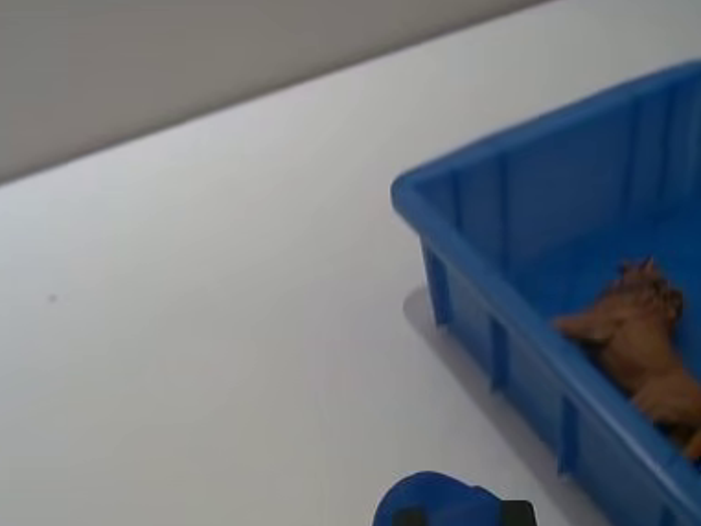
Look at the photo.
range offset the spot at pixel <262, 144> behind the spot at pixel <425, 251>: 166 mm
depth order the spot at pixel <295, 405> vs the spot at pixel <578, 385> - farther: the spot at pixel <295, 405>
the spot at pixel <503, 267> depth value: 318 mm
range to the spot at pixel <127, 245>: 387 mm
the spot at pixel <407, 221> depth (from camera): 263 mm
